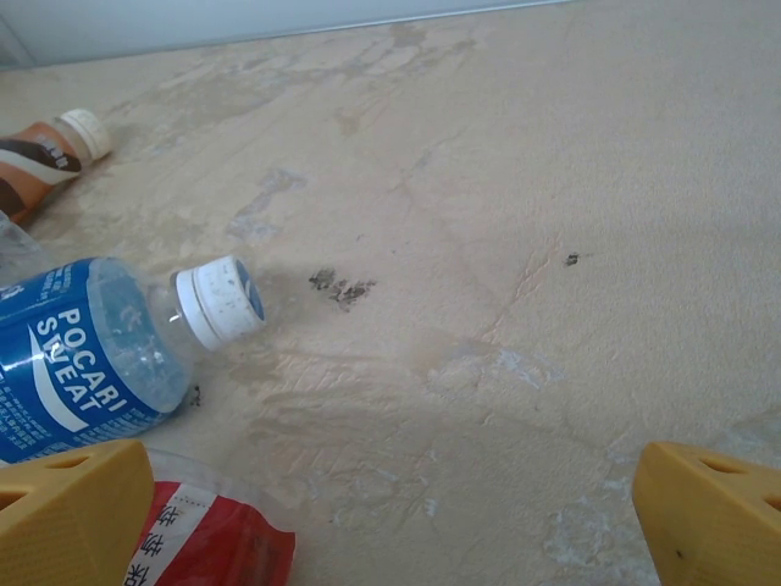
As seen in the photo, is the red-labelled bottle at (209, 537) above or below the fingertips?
In the photo, the red-labelled bottle at (209, 537) is below the fingertips.
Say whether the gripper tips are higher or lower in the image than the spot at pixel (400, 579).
The gripper tips are higher in the image.
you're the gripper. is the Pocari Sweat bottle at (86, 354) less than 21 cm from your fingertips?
Yes.
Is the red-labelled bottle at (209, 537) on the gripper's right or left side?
Pretty sure it's left.
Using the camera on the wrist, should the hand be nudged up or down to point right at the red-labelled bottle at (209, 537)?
The gripper should go down.
